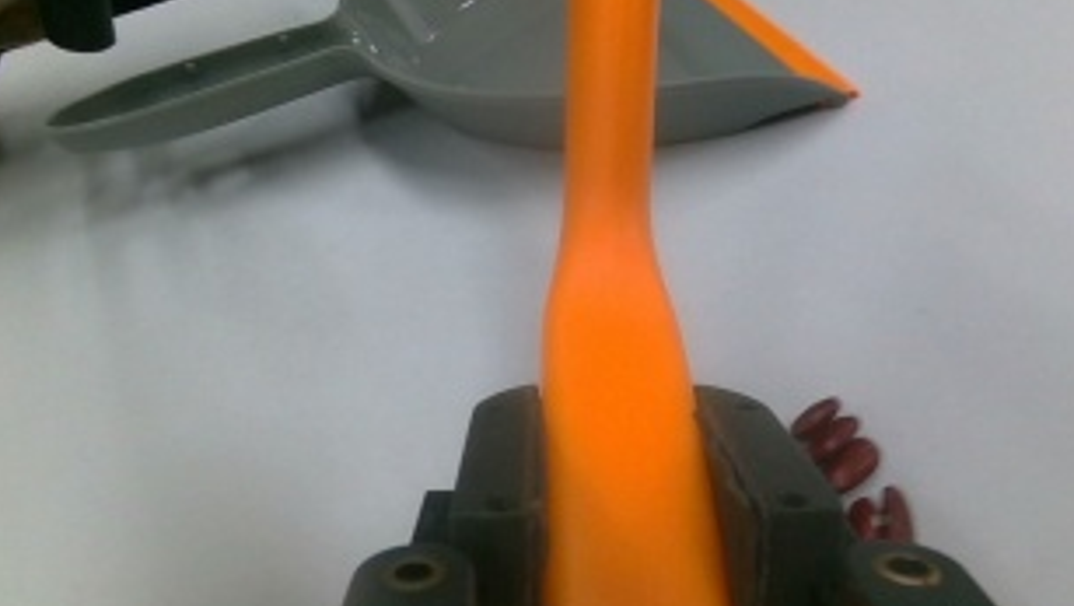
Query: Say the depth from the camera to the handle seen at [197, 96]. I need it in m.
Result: Approximately 0.249 m
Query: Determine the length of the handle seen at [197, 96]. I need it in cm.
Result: Approximately 10.1 cm
